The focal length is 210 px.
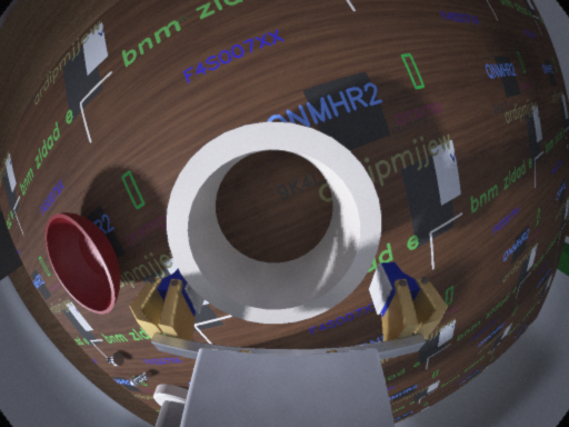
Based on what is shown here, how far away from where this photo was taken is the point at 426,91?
0.114 m

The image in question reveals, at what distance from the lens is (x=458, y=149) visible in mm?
127

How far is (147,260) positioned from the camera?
14.3cm

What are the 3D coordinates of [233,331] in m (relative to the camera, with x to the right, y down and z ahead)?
(-0.045, 0.104, 0.166)

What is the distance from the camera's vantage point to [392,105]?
11.8 cm

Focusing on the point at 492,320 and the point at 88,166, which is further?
the point at 492,320

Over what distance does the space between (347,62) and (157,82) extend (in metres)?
0.124

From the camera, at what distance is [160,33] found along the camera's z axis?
0.095 metres

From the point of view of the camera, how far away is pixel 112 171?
0.121m

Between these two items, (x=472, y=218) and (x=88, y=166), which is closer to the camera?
(x=88, y=166)

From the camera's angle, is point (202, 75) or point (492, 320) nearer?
point (202, 75)

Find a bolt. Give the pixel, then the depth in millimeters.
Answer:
[116, 359], 171 millimeters

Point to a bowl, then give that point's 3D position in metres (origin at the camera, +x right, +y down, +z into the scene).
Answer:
(83,261), at (-0.190, 0.046, 0.137)

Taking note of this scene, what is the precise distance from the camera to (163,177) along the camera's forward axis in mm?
126

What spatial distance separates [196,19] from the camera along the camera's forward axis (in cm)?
9.4

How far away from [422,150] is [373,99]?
51 millimetres

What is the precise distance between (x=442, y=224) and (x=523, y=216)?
0.177 metres

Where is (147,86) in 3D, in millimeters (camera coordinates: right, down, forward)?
(-93, -86, 106)

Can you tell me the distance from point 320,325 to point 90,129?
0.823ft
